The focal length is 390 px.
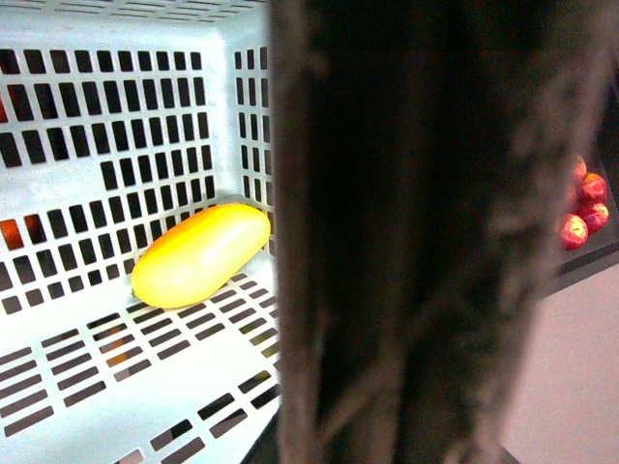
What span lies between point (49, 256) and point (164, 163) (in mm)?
108

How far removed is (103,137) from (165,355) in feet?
0.52

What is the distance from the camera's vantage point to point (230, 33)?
279mm

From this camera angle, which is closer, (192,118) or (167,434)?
(167,434)

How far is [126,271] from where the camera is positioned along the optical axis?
1.020 feet

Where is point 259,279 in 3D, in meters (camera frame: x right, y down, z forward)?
(-0.042, 0.036, 0.330)

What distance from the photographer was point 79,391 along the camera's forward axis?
0.24 meters

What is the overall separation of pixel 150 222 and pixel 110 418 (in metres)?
0.15

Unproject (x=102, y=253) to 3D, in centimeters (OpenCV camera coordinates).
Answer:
(-16.1, 1.3, 29.8)

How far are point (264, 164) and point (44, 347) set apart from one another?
203mm

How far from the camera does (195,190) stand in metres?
0.33

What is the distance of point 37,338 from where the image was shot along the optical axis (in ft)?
0.90

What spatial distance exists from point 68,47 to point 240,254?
177 millimetres

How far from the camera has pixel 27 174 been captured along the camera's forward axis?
0.801 ft

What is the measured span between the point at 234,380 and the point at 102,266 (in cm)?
14.1

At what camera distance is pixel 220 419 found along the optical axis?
228 mm

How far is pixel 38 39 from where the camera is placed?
0.748 ft

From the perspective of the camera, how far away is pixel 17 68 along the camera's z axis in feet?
0.75

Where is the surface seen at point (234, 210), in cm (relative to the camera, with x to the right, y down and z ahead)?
(-5.9, -2.1, 30.5)

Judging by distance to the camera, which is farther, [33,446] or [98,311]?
[98,311]
